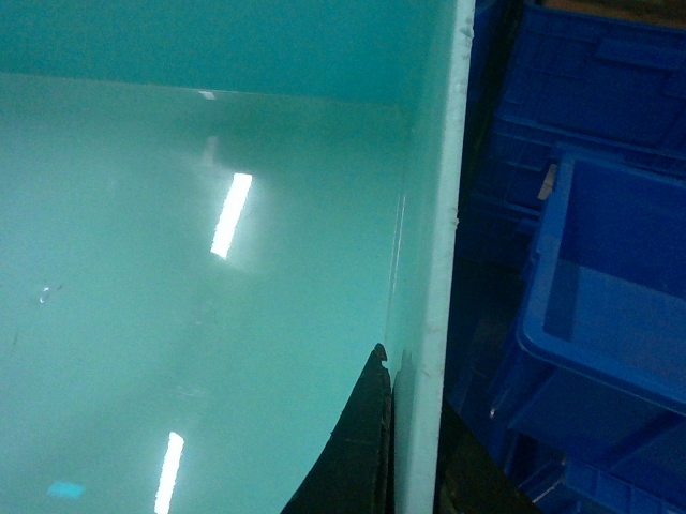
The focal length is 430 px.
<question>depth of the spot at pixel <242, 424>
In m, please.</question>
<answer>0.153 m</answer>
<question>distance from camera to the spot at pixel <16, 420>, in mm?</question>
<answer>159 mm</answer>
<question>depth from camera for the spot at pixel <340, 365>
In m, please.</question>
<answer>0.159 m</answer>
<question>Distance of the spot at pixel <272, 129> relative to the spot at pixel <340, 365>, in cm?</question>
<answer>10.8 cm</answer>
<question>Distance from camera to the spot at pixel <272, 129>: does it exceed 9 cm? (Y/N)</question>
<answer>Y</answer>
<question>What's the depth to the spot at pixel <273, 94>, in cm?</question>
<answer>19.6 cm</answer>
